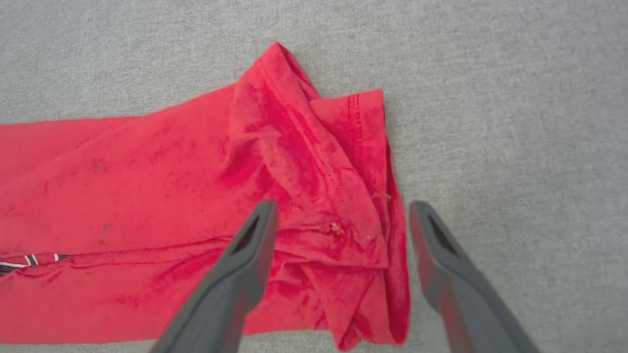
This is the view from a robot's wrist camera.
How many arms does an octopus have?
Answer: Eight
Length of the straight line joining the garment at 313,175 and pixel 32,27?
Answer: 11.6 inches
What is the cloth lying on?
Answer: A grey, fabric-like surface
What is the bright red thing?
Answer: It is a piece of soft red fabric, probably a garment.
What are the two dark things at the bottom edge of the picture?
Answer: They are the fingers of the gripper.
